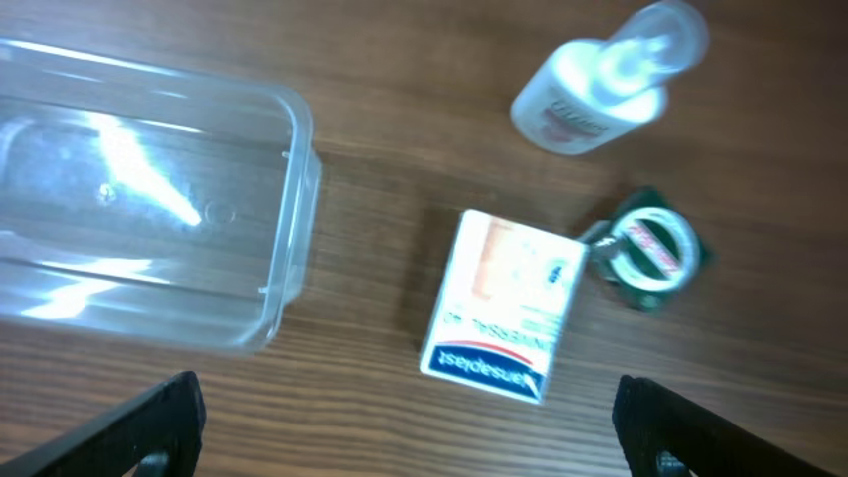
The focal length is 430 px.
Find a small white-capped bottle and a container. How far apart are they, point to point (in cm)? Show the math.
Small white-capped bottle: at (592, 94), depth ~ 21.7 cm
Container: at (160, 164), depth ~ 30.3 cm
Gap in the image plane ~ 27.2 cm
Depth gap = 30.3 - 21.7 = 8.6 cm
Total distance = sqrt(gap in the image plane**2 + depth gap**2) = sqrt(27.2**2 + 8.6**2) = 28.5 cm
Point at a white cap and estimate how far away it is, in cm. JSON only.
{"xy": [655, 48], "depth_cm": 18.4}
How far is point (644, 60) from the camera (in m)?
0.188
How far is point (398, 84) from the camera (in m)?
0.313
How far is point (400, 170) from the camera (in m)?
0.311
